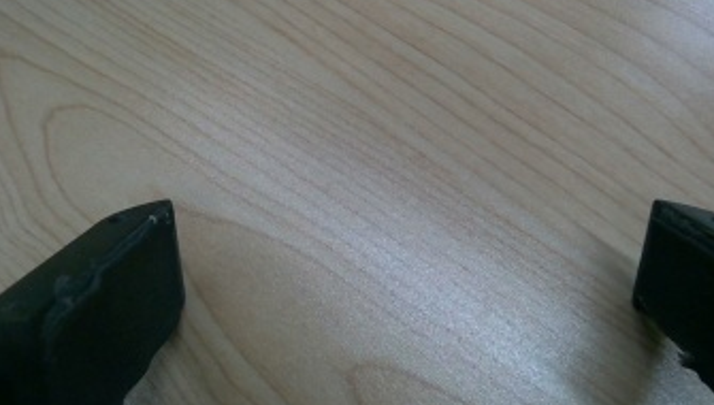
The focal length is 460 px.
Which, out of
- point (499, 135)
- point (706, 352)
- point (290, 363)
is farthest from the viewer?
point (499, 135)

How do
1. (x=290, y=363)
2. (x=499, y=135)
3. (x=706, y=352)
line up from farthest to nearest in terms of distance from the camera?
(x=499, y=135) > (x=290, y=363) > (x=706, y=352)

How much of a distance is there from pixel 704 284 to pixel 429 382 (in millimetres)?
50

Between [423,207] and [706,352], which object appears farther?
[423,207]

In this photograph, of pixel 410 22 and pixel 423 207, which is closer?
pixel 423 207

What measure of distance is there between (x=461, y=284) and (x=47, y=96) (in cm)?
11.6

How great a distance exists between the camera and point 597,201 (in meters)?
0.106

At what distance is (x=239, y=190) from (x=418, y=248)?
44 millimetres

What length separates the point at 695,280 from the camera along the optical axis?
0.224 feet

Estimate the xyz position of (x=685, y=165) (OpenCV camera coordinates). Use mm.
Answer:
(79, -9, 109)

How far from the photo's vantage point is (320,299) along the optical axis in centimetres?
9.8

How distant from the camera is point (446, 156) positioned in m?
0.112

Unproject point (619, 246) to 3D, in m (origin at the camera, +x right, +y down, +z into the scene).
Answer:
(0.058, 0.010, 0.101)

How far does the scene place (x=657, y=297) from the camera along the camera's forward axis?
0.079 metres

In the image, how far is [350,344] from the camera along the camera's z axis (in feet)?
0.309

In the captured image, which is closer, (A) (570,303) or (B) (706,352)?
(B) (706,352)

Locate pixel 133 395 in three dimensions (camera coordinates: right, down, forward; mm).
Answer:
(-43, 37, 91)

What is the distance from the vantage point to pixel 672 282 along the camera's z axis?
73 mm

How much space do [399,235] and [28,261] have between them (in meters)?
0.082

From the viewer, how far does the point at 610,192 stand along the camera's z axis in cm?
10.7

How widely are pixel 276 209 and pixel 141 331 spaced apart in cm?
4.2

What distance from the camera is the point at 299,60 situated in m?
0.125

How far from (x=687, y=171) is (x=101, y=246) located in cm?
12.3
